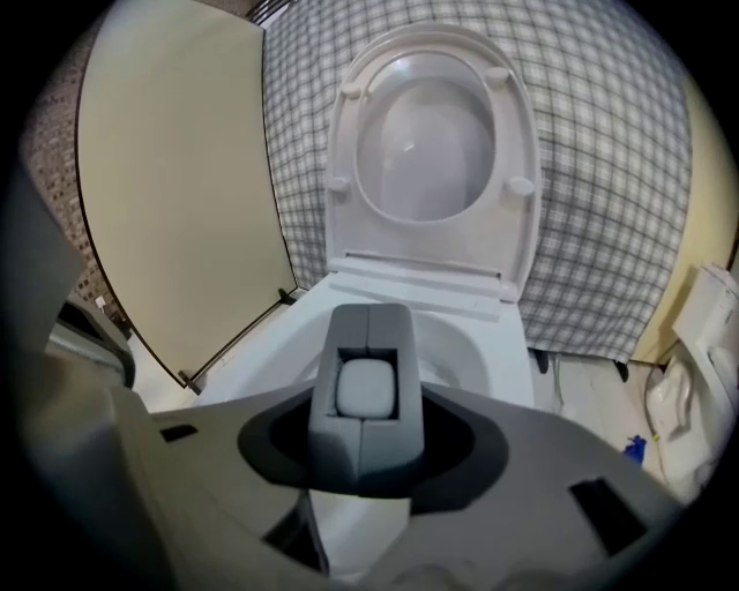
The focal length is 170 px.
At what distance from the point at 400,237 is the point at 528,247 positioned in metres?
0.209

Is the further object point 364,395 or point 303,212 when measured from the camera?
point 303,212

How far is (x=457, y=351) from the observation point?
228 mm

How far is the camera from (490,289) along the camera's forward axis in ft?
0.800

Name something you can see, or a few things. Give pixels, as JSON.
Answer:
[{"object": "toilet brush", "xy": [558, 375]}]

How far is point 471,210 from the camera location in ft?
0.714

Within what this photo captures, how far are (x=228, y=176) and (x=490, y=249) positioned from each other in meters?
1.061

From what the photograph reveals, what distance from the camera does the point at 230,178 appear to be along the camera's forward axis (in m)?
0.612

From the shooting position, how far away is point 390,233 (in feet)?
0.975

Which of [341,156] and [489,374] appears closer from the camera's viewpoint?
[489,374]

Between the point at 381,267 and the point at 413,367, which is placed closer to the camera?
the point at 413,367

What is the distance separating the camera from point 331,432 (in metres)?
0.057

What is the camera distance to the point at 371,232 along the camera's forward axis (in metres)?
0.314

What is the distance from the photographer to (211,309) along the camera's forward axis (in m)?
0.677

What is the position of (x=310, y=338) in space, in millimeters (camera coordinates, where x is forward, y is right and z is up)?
(264, -96, -72)

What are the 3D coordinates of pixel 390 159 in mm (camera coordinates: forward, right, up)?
(288, 39, 259)

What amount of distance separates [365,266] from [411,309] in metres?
0.124

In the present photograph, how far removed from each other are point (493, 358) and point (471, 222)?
0.194m
